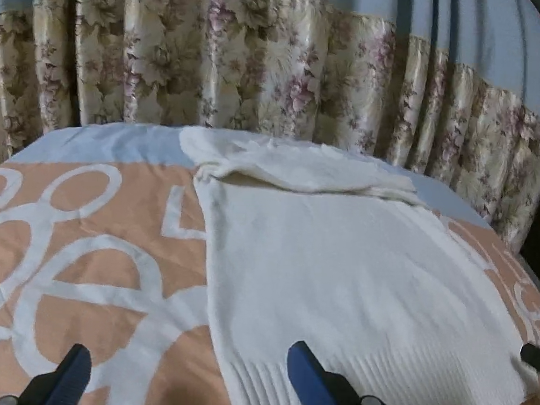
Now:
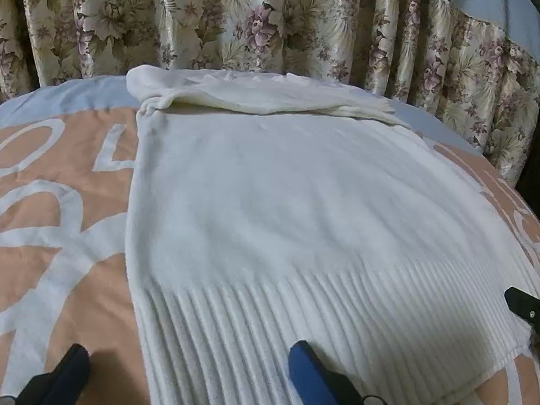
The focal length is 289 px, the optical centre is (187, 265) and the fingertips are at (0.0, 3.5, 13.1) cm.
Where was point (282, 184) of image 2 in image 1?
[328, 271]
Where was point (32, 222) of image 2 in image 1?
[110, 281]
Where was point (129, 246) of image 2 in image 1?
[213, 320]
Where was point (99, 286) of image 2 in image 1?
[187, 353]
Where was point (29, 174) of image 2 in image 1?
[95, 225]
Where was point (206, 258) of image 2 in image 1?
[276, 337]
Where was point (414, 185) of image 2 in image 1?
[430, 269]
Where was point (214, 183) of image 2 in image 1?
[275, 266]
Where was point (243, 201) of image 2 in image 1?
[299, 286]
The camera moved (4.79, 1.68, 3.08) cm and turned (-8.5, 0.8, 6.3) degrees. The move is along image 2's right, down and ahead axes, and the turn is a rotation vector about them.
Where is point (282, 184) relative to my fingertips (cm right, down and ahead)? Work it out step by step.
Match in image 1: (328, 271)
Lens distortion: too large to triangulate
Estimated depth ~ 19.5 cm
Right of the camera ~ 6.9 cm
Down from the camera ~ -5.8 cm
Offset = (right, down, depth) - fingertips = (6.9, -5.8, 19.5) - (0.0, 3.5, 13.1) = (6.9, -9.3, 6.4) cm
Between the fingers? no
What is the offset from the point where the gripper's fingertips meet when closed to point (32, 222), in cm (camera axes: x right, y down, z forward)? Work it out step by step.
Match in image 1: (110, 281)
Lens distortion: too large to triangulate
Estimated depth ~ 18.2 cm
Right of the camera ~ -11.0 cm
Down from the camera ~ -3.0 cm
Offset = (right, down, depth) - fingertips = (-11.0, -3.0, 18.2) - (0.0, 3.5, 13.1) = (-11.0, -6.5, 5.1) cm
Between the fingers? no
